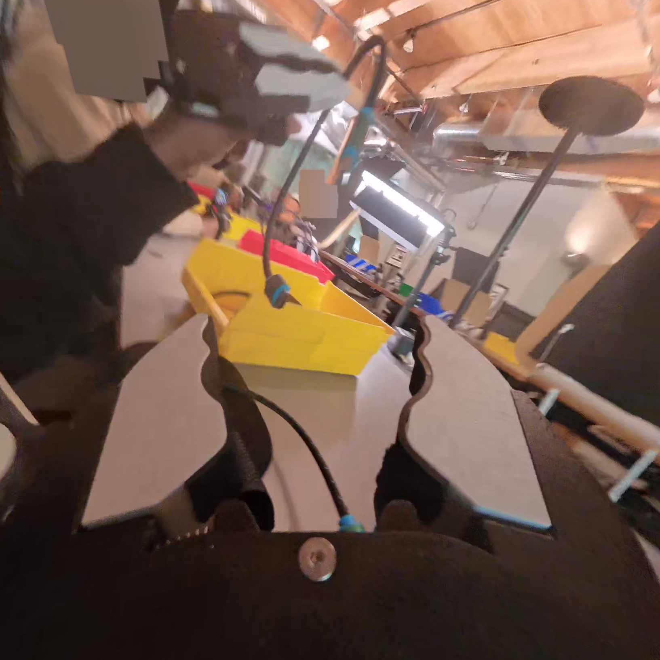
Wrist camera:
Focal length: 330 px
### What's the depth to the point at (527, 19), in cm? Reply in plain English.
Seen from the camera, the point at (527, 19) lies at a depth of 320.0 centimetres.

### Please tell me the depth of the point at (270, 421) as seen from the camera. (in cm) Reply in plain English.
The depth of the point at (270, 421) is 34.1 centimetres.

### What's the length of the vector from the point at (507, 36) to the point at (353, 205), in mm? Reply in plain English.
The point at (507, 36) and the point at (353, 205) are 4057 millimetres apart.

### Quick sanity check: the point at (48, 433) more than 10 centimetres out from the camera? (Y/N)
Y

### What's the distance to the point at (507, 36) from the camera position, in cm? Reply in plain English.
The distance between the lens and the point at (507, 36) is 348.2 centimetres.

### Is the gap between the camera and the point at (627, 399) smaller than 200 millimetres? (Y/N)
N

